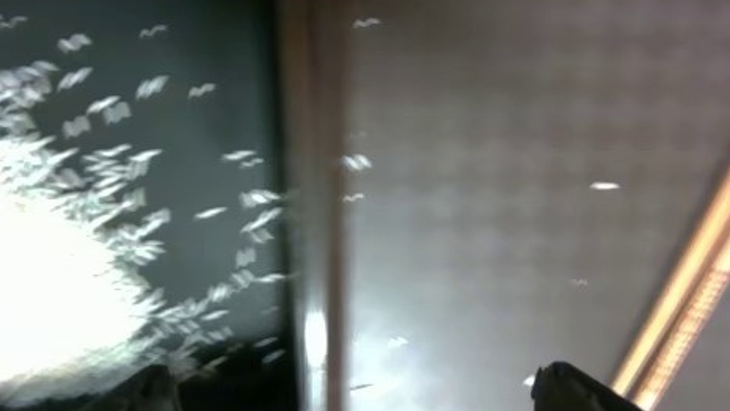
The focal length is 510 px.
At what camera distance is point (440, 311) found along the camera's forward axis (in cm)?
21.2

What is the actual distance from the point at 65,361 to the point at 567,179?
21.2cm

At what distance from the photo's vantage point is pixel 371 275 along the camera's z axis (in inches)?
8.06

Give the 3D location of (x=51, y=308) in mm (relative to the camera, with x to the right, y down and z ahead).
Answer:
(-120, 39, 191)

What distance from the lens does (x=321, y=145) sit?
189mm

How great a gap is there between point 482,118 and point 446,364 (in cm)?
10.5

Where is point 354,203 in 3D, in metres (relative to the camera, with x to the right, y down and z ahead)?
(-0.004, -0.001, 0.196)

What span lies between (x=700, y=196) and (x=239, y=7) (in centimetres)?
19.9

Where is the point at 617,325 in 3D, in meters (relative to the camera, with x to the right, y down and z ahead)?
(0.111, 0.053, 0.225)

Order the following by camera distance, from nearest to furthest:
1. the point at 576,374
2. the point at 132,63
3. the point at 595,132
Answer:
the point at 576,374
the point at 132,63
the point at 595,132

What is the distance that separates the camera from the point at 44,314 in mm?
191

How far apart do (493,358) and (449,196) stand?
2.99 inches

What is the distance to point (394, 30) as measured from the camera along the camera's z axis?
183 mm

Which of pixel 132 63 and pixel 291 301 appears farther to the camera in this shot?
pixel 291 301

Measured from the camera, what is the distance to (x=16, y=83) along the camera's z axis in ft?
0.56

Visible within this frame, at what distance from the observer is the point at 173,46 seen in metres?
0.17

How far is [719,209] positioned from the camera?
0.713 ft

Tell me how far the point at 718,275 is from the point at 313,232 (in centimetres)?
17.9

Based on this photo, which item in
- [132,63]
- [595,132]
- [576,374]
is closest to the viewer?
[576,374]

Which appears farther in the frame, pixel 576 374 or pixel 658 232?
pixel 658 232

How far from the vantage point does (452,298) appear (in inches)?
8.34

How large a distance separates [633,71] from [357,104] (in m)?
0.11

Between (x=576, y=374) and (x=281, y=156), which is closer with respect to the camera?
(x=576, y=374)
